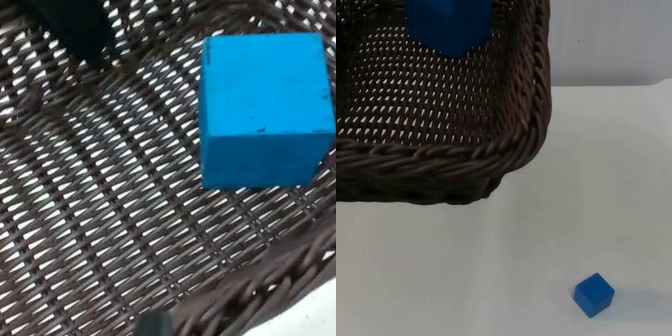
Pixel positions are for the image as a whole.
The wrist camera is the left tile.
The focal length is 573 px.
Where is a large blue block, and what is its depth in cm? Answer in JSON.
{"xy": [266, 108], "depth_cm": 21.0}
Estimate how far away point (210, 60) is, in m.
0.23
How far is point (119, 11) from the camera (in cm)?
31.2
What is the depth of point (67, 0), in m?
0.26
